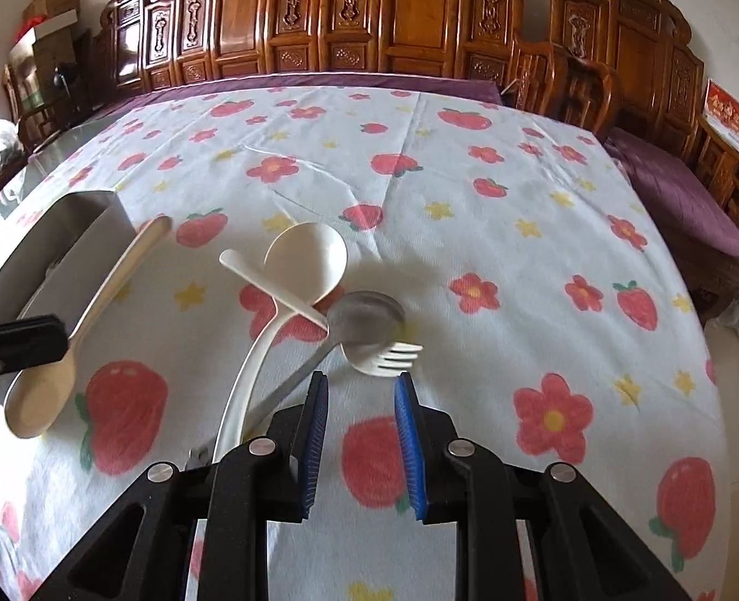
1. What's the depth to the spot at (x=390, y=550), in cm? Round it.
13 centimeters.
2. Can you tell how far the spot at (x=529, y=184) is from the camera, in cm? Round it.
31 centimeters.
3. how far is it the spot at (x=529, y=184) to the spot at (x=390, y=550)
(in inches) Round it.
14 inches.
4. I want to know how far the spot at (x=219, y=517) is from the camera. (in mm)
54 millimeters.
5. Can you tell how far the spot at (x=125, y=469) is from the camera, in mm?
138 millimeters.
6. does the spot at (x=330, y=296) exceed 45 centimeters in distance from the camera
No.
